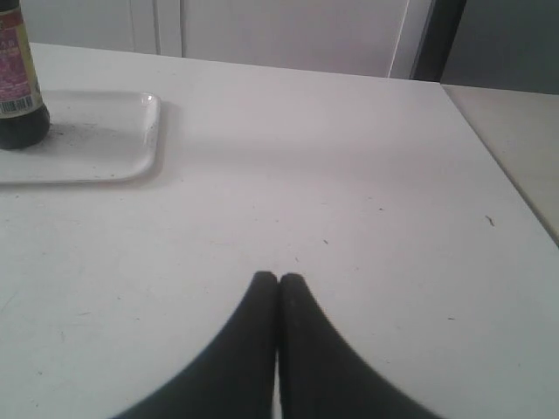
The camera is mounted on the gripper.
How far off are the gripper fingertips from the bottle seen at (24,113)? (in cm) Digits only.
=> 39.6
